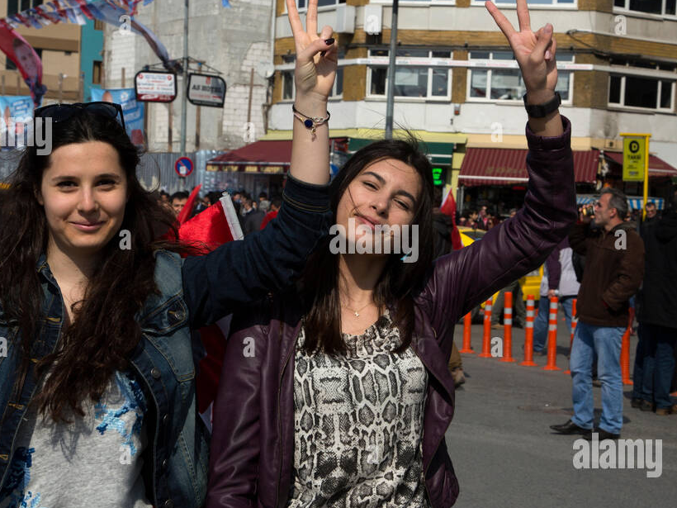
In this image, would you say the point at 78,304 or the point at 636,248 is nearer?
the point at 78,304

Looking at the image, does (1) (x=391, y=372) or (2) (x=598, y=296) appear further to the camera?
(2) (x=598, y=296)

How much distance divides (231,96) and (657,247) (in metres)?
38.4

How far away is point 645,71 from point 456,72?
6859 millimetres

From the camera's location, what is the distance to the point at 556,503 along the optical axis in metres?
7.22

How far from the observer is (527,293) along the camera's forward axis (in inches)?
765

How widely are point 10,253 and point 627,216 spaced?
347 inches

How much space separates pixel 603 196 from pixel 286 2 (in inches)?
307

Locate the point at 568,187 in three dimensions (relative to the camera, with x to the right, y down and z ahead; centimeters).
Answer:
(60, -17, 298)

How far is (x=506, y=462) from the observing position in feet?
27.7

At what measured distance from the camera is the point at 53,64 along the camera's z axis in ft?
232

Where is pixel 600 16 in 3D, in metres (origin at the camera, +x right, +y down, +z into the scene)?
(9.25, -8.36, 40.55)

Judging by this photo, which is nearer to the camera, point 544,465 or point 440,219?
point 544,465

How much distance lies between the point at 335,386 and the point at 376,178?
52 centimetres

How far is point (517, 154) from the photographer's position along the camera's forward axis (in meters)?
40.4

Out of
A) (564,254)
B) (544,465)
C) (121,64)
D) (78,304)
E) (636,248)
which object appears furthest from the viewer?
(121,64)

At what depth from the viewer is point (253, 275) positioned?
103 inches

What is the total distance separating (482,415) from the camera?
10466mm

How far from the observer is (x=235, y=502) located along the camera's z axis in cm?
268

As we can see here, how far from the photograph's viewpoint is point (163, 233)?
2.78 meters

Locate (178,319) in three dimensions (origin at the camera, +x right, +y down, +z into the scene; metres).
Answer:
(-0.36, 0.15, 2.63)

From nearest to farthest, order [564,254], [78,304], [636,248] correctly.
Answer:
[78,304]
[636,248]
[564,254]

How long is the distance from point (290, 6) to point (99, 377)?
1058 millimetres
